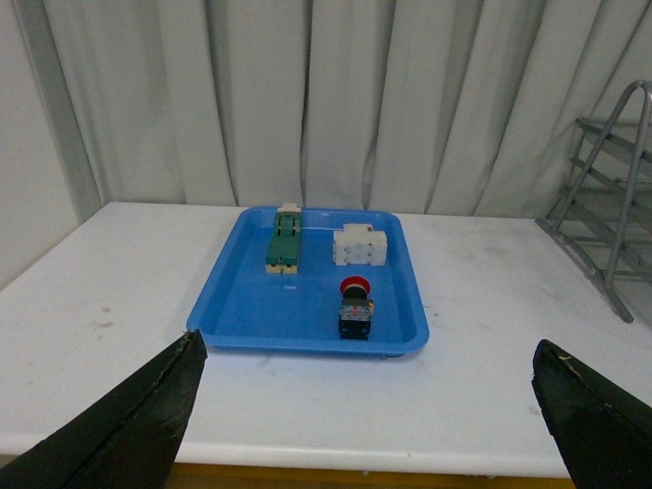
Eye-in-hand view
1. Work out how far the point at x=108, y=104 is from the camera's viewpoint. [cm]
64.0cm
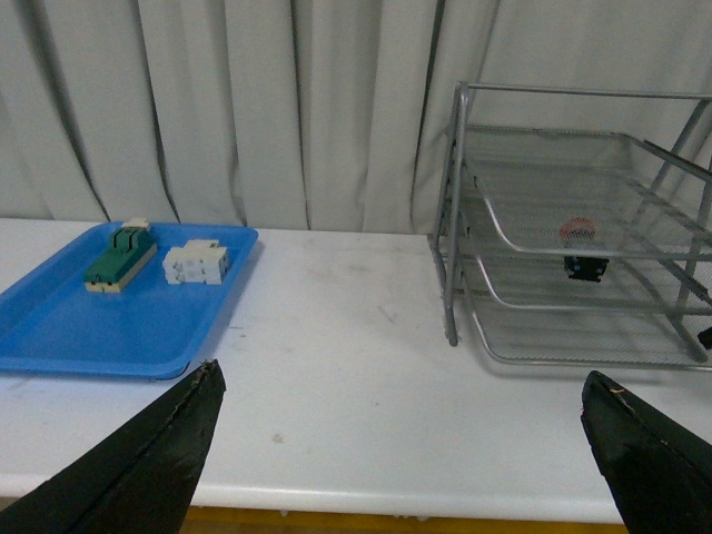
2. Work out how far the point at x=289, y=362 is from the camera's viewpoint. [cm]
47.9cm
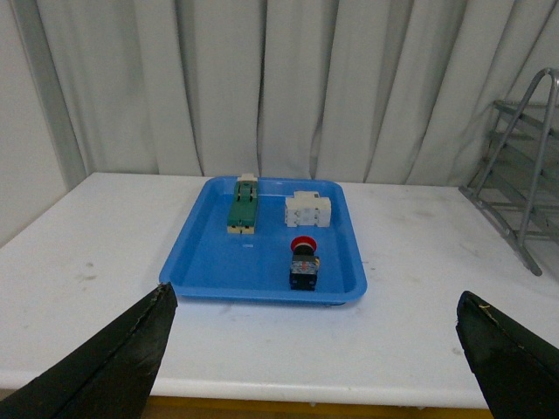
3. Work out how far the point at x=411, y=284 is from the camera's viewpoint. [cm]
48.6cm
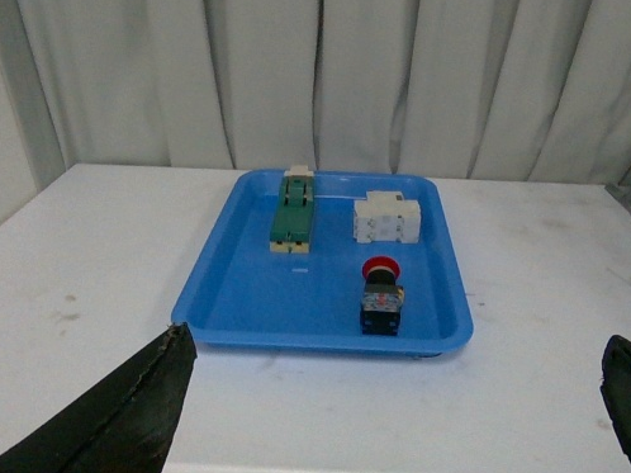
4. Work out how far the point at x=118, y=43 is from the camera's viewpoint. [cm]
64.8cm
